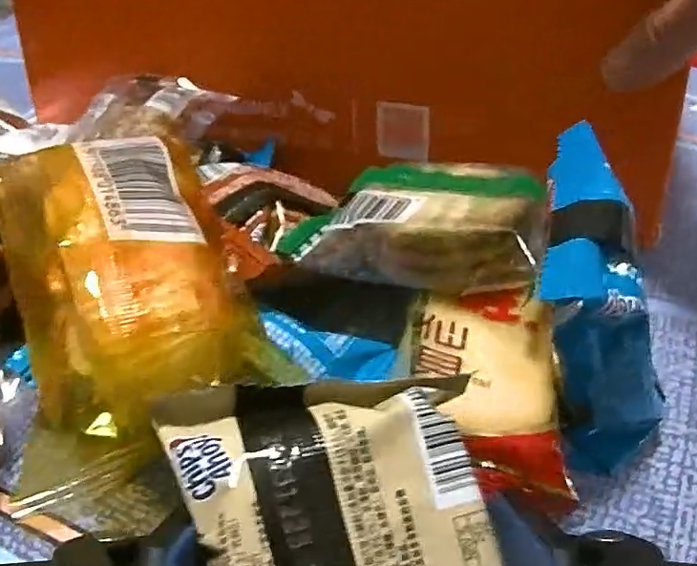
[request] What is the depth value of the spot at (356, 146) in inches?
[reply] Roughly 10.8 inches.
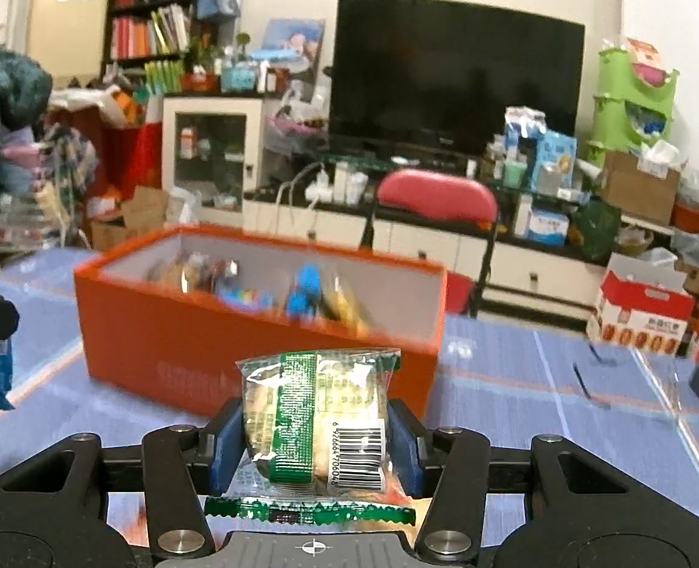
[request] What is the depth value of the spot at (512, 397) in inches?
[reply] Roughly 15.5 inches.
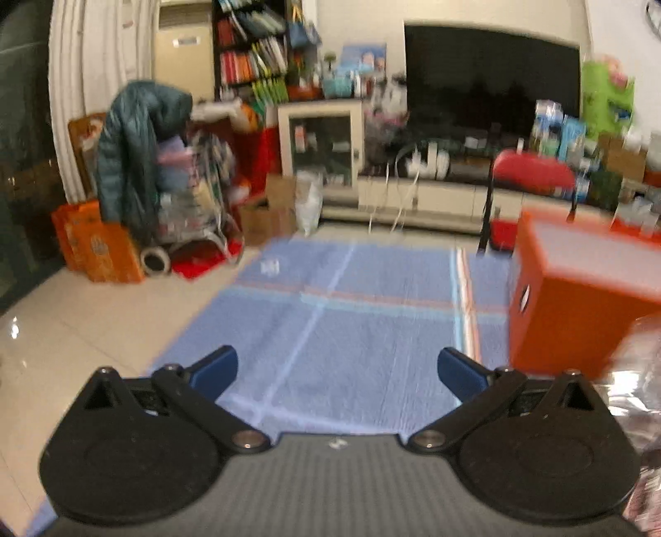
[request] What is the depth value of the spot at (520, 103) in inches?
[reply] Roughly 49.1 inches.
